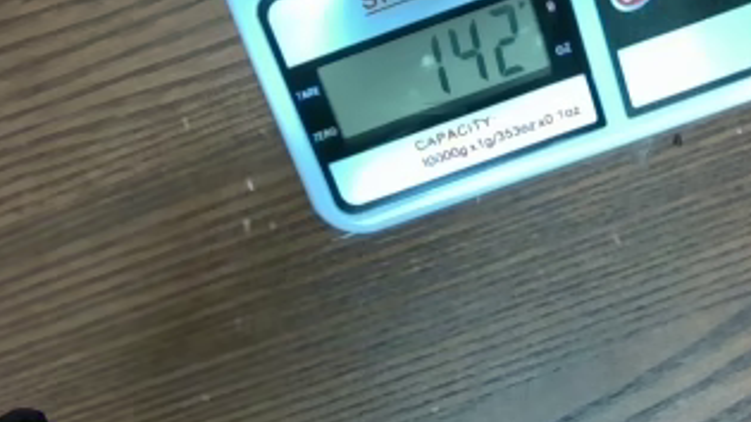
* **the display tip-to-tip length:** 52 millimetres
* **the display breadth:** 19 millimetres
* **the display camera distance:** 181 millimetres
